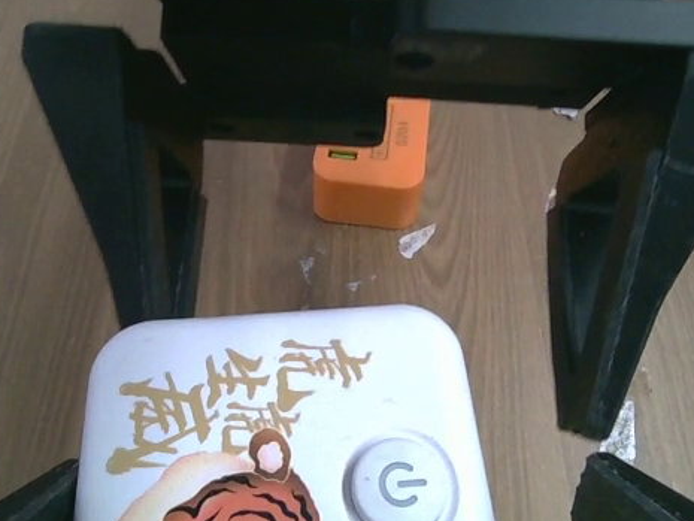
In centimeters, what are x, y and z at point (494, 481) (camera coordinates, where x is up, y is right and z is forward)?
(-8.4, 5.6, 21.9)

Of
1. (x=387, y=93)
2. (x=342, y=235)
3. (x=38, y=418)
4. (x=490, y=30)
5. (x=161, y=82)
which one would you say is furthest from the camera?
(x=342, y=235)

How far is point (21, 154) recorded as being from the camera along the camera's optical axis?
0.985 feet

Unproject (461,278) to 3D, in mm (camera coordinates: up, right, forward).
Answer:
(-8, 51, 264)

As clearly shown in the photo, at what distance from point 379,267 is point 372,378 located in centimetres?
18.5

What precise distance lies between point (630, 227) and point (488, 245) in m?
0.160

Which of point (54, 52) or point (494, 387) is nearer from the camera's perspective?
point (54, 52)

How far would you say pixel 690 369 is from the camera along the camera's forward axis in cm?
24.2

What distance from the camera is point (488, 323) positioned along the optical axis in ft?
0.828

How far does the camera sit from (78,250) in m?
0.270

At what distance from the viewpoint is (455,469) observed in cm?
7.6

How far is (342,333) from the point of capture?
86 mm

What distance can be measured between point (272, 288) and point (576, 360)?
15.4 centimetres

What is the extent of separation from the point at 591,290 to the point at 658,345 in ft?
0.433

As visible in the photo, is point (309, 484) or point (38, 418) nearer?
point (309, 484)

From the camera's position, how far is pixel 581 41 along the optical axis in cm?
10.6

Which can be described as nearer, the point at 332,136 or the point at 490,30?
the point at 490,30

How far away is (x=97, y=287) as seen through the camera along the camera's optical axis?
261 millimetres

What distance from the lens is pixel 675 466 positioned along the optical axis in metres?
0.222

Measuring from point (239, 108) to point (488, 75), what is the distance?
0.214 feet

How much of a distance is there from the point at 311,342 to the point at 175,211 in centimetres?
7.9

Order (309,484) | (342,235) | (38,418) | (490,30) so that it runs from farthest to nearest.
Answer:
(342,235)
(38,418)
(490,30)
(309,484)

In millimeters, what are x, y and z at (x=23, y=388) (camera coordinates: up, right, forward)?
(-53, -134, 236)
